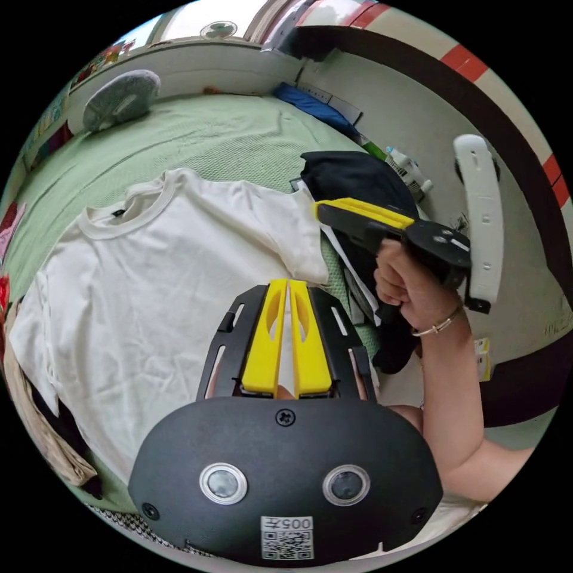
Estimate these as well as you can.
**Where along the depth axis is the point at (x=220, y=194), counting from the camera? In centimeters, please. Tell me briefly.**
It's about 31.2 cm away.

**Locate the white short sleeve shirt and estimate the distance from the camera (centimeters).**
(x=149, y=286), 21.6 cm

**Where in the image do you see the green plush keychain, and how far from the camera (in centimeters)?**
I can't see the green plush keychain here.

